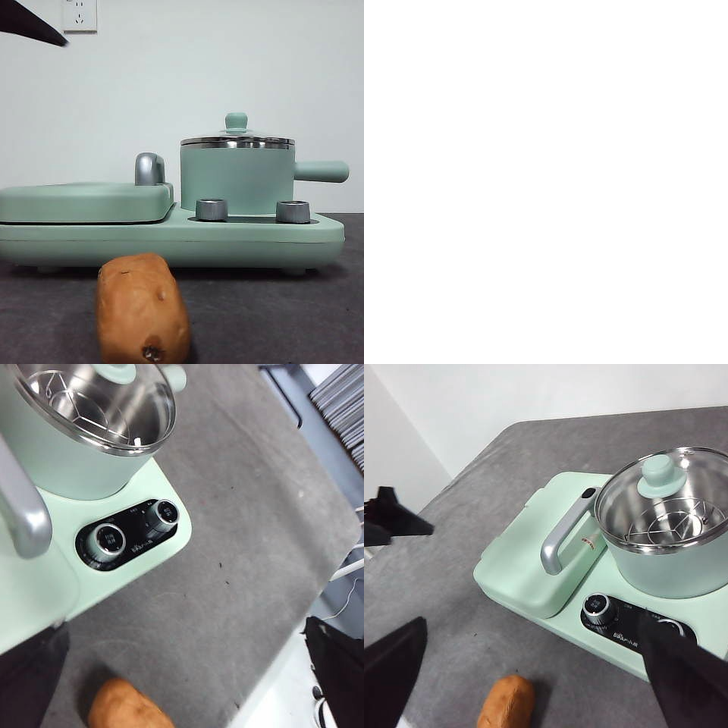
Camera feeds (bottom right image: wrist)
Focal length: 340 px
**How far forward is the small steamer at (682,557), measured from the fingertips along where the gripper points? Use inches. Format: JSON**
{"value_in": 7.9}

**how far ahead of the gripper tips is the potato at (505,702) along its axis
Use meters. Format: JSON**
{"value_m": 0.202}

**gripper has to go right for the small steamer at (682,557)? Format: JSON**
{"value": true}

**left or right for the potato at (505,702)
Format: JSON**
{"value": "left"}

